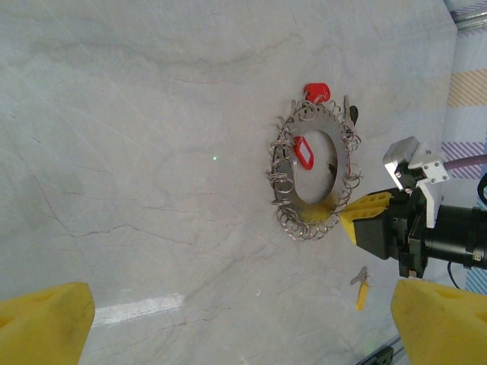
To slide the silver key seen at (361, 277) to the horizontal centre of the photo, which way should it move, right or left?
left
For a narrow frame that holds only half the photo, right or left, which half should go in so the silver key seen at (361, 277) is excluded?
left
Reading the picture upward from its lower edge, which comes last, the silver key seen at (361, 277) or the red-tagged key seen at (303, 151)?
the red-tagged key
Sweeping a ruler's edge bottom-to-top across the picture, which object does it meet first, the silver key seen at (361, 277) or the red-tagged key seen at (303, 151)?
the silver key
